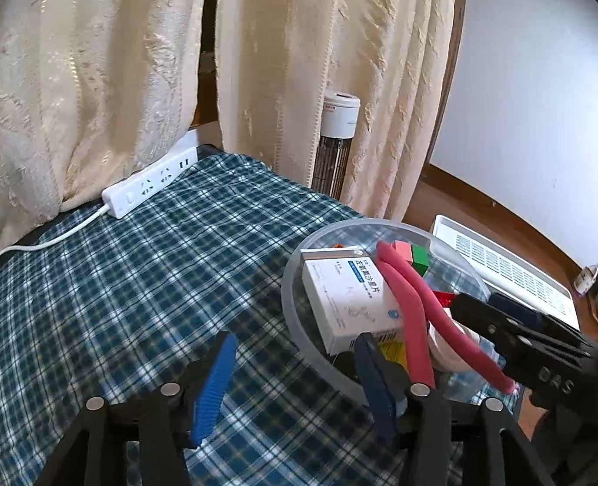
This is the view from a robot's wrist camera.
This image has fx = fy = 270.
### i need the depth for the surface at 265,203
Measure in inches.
14.7in

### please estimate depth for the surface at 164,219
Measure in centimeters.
33.6cm

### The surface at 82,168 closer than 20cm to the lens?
no

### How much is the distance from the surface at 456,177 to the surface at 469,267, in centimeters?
241.0cm

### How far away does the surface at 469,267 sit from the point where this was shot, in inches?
10.6in

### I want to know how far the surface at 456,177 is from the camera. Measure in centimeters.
218.6cm

